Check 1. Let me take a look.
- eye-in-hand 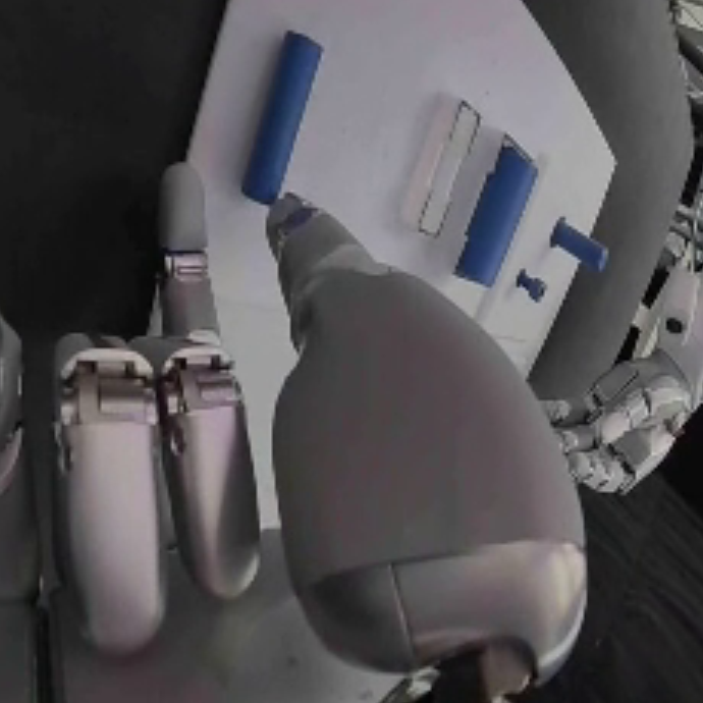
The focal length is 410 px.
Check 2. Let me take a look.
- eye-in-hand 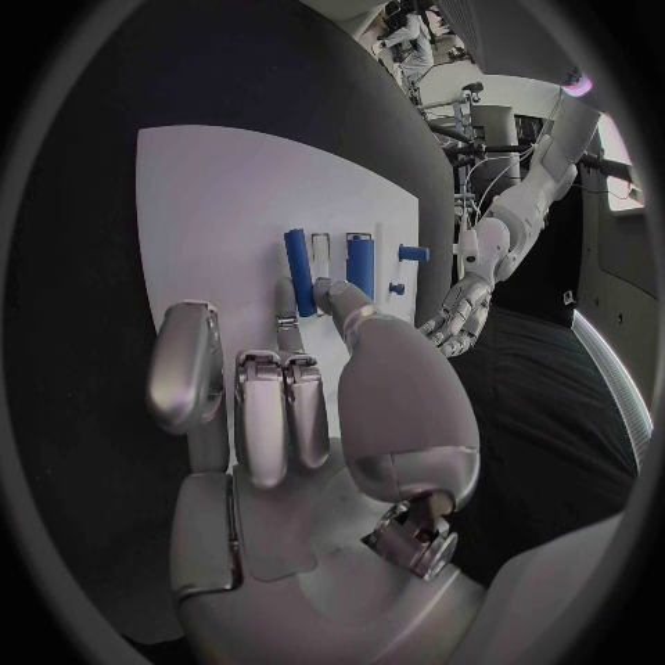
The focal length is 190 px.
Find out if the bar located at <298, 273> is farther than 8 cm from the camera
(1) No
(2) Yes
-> (2)
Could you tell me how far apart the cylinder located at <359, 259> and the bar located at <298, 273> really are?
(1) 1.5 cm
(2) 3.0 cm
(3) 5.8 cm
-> (3)
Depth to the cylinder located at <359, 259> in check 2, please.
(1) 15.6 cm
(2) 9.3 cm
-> (1)
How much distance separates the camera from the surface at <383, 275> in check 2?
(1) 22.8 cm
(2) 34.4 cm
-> (1)
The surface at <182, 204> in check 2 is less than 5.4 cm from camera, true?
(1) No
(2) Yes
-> (1)
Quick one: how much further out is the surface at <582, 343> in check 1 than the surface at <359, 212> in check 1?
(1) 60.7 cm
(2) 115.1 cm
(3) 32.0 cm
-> (3)
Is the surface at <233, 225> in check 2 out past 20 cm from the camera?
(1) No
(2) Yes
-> (1)
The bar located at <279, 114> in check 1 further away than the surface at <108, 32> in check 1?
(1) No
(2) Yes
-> (2)
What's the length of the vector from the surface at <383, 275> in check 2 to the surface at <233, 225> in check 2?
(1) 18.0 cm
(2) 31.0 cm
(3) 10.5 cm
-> (1)
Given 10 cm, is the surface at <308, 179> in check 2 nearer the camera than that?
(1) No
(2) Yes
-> (1)
